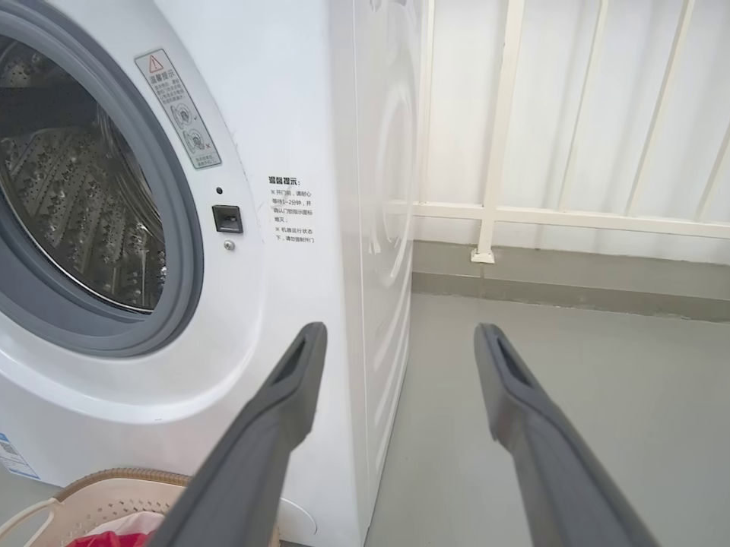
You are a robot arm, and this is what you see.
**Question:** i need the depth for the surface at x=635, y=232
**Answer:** 1.207 m.

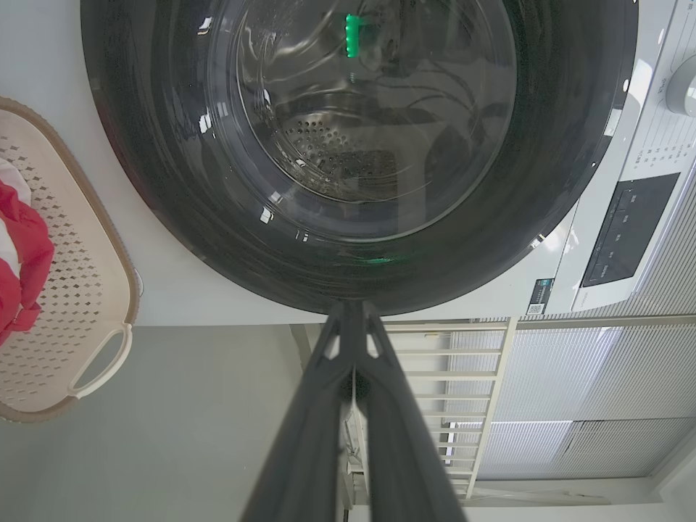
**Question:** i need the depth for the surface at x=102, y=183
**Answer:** 0.408 m.

